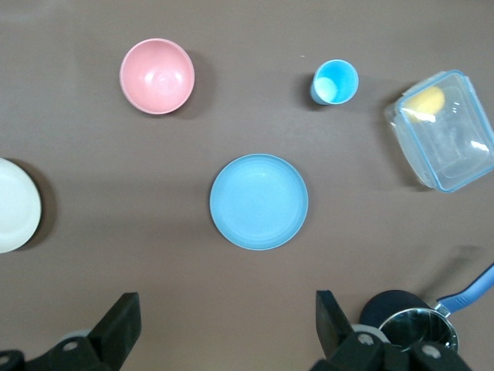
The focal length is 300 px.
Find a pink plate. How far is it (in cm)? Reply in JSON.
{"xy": [157, 69], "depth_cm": 58.6}
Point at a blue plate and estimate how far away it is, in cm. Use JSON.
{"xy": [259, 199], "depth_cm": 62.7}
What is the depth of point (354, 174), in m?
0.625
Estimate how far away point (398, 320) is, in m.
0.583
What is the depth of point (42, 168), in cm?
61.2
